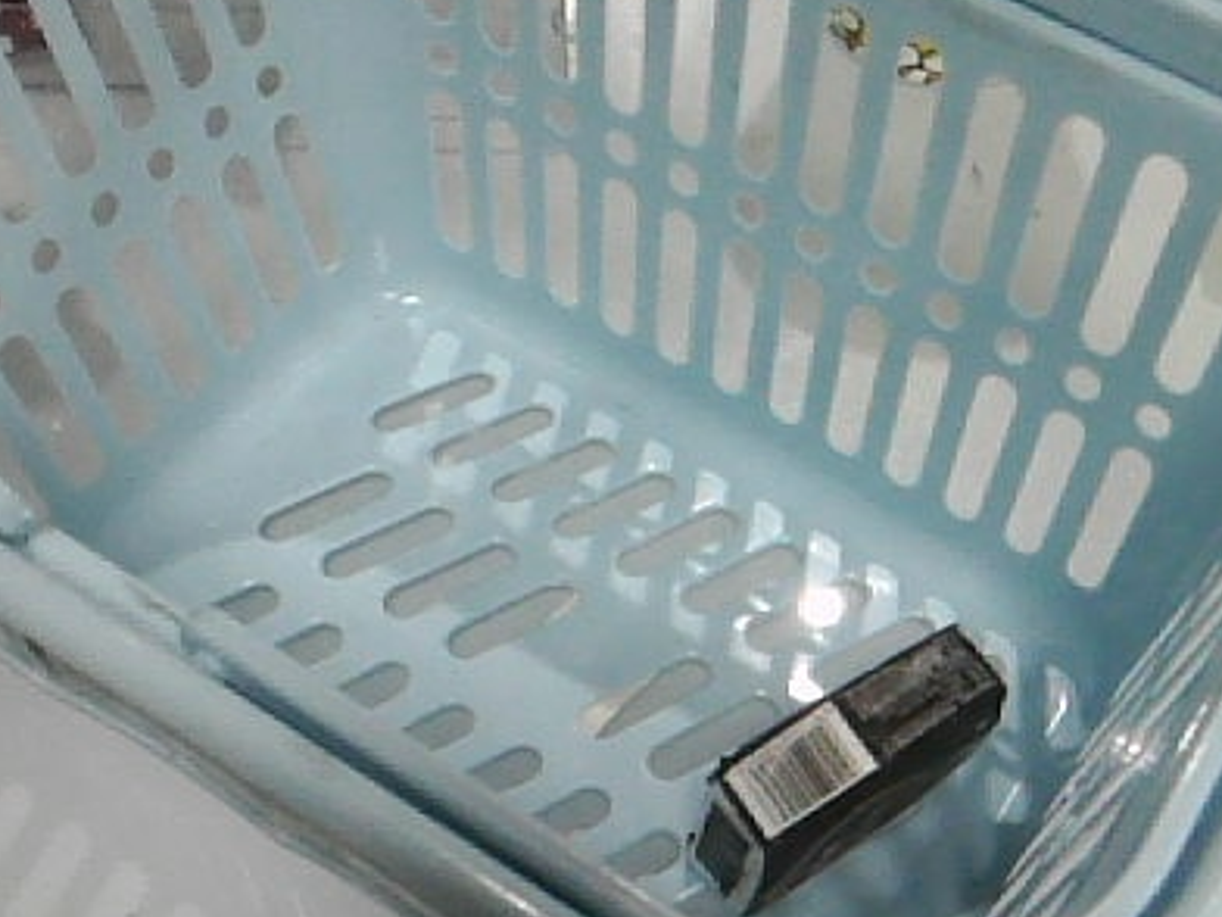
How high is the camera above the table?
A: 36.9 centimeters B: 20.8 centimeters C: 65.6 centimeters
A
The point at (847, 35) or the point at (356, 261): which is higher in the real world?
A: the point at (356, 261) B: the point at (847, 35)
B
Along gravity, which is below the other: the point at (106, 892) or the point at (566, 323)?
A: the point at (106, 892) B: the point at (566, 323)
A
